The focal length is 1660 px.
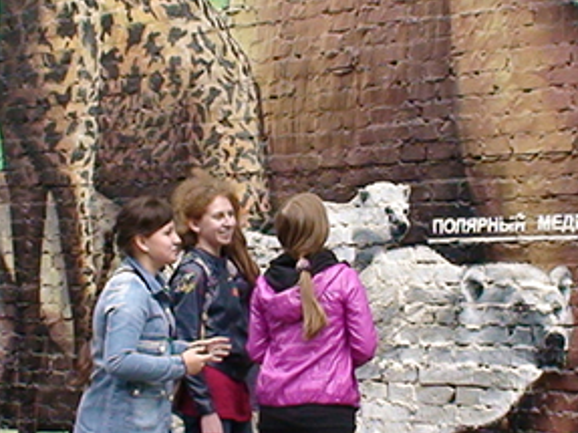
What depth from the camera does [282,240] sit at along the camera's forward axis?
6457 mm

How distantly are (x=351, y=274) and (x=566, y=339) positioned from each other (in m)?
1.21

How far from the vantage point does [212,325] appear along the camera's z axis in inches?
266

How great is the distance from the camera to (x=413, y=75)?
301 inches

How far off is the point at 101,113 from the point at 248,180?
1159mm

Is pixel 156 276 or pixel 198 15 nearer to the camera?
pixel 156 276

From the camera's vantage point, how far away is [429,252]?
757 cm

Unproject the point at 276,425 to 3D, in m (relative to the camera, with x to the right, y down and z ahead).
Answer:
(-0.04, 0.80, 6.36)

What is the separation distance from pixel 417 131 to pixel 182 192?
1331 millimetres

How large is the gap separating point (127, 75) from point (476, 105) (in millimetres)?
2360

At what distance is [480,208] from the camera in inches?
291

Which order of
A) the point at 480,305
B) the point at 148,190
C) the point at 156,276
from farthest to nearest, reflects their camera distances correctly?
the point at 148,190 > the point at 480,305 > the point at 156,276

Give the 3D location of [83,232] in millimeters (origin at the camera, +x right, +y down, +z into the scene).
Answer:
(-1138, 87, 9239)

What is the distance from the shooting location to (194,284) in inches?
262

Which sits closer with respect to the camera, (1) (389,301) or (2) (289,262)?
(2) (289,262)

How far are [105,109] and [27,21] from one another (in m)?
0.82

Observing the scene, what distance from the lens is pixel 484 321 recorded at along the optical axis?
735 centimetres

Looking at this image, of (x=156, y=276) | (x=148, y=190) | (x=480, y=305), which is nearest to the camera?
(x=156, y=276)

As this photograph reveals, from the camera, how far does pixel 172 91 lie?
8.73 metres

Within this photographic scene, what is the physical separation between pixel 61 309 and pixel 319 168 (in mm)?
2046

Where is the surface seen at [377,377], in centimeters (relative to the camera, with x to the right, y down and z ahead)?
(41, 75, 774)

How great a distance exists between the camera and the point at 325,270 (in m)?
6.40

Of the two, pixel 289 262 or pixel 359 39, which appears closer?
pixel 289 262
